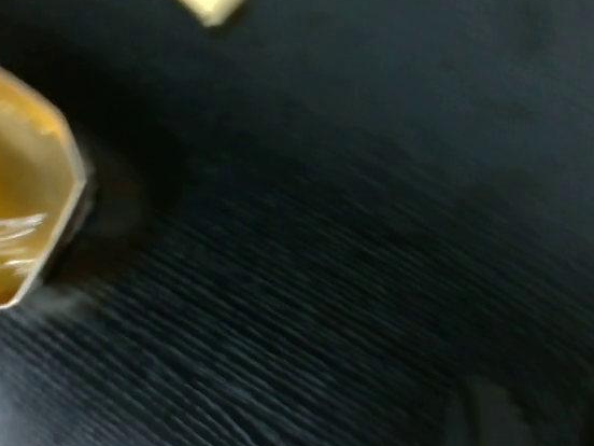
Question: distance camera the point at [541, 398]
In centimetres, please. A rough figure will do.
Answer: 27

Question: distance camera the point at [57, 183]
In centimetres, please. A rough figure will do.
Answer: 28

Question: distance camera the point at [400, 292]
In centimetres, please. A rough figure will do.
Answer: 28

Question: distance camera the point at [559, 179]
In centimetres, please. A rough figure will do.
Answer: 29

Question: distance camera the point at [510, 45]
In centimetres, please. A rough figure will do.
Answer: 29

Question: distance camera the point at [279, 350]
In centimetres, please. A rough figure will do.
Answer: 27

